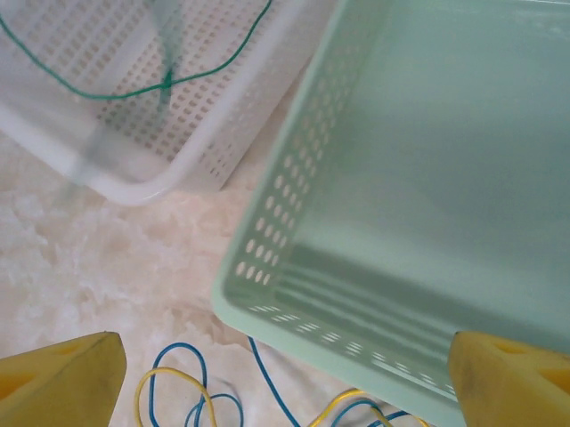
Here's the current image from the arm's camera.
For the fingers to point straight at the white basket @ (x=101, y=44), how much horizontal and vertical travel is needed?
The in-plane displacement between the gripper axis and the white basket @ (x=101, y=44) amounts to 18.8 centimeters left and 7.7 centimeters up.

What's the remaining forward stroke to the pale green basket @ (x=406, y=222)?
Measured along the approach axis, the fingertips are short of the pale green basket @ (x=406, y=222) by 16.3 centimeters.

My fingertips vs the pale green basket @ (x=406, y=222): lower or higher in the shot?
In the shot, the fingertips appear lower than the pale green basket @ (x=406, y=222).

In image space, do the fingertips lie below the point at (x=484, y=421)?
No.

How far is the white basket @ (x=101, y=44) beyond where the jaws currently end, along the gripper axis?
Projected onto the approach axis, the distance from the fingertips to the white basket @ (x=101, y=44) comes to 33.1 centimeters.

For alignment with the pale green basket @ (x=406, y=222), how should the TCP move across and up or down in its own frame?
The sideways and vertical offset from the gripper's axis to the pale green basket @ (x=406, y=222) is 9.0 centimeters right and 4.4 centimeters down.

